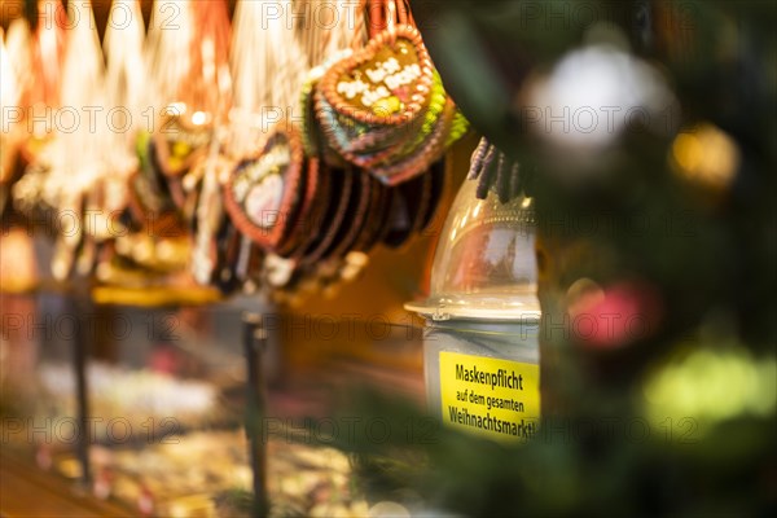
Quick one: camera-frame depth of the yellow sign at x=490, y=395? 254.0 cm.
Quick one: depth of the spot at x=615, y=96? 135.6 cm.
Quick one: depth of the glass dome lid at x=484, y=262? 252.9 cm.
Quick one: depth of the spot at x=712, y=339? 133.3 cm.
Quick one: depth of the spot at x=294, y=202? 308.0 cm.
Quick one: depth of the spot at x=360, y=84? 274.3 cm.
